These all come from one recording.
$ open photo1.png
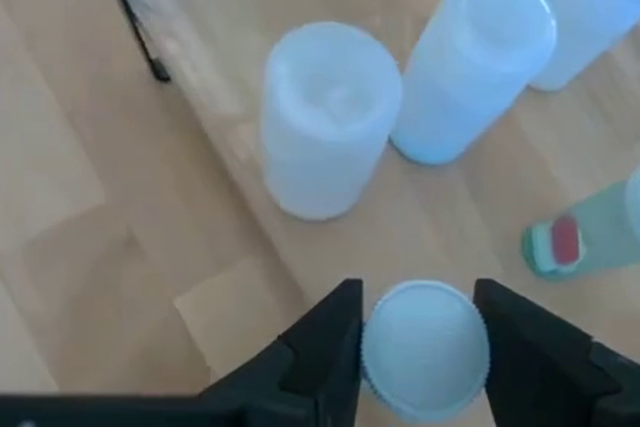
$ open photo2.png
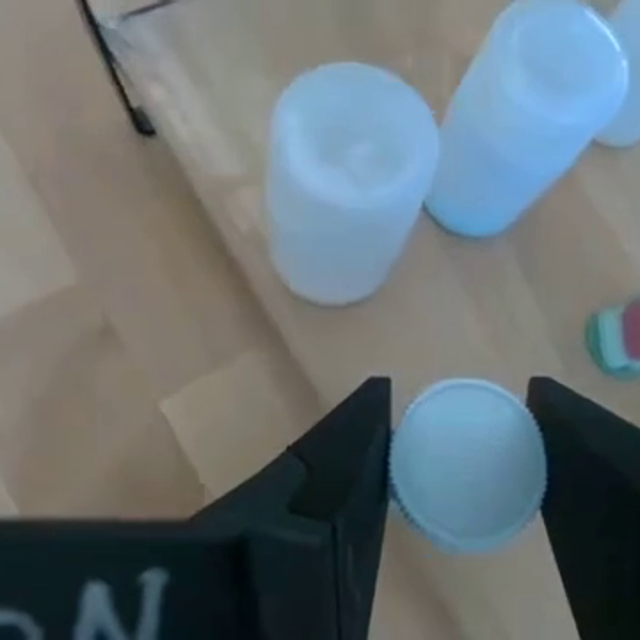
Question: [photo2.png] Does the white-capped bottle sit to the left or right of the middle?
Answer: Right.

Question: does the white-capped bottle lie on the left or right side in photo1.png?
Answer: Right.

